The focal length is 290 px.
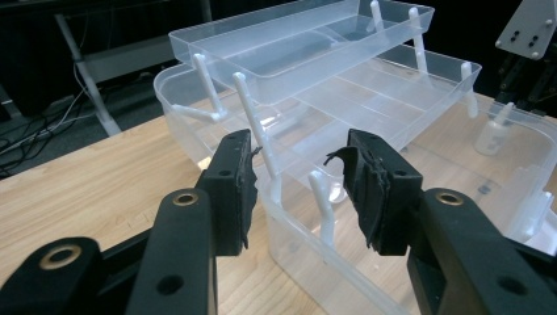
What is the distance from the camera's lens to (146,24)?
1.808 meters

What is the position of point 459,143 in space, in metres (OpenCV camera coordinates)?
(0.288, -0.022, 0.452)

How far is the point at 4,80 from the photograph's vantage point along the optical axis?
155.2cm

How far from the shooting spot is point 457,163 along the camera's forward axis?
0.431 metres

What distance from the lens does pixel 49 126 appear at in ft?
5.337

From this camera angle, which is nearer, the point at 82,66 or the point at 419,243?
the point at 419,243

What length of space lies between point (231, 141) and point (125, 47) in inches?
70.69

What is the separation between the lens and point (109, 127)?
1.574m

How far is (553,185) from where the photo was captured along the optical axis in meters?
0.397

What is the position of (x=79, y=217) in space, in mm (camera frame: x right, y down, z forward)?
(-251, 75, 356)

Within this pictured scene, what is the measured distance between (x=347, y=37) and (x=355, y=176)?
0.367 meters

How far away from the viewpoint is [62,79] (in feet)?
5.710

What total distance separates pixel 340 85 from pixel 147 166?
30.3 centimetres

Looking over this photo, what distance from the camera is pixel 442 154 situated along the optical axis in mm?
448

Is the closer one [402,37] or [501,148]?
[402,37]

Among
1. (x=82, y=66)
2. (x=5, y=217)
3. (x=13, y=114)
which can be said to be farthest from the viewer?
(x=13, y=114)

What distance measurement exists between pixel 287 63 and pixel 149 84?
197.2 centimetres

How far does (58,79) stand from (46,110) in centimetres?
21.1

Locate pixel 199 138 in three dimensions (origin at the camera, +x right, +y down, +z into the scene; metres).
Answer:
(-0.085, -0.020, 0.304)

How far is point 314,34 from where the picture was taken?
1.219 feet

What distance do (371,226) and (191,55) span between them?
23.8 cm

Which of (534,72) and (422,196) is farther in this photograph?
(534,72)

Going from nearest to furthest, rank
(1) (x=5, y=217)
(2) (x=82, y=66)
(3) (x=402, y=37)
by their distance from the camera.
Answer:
(3) (x=402, y=37)
(1) (x=5, y=217)
(2) (x=82, y=66)
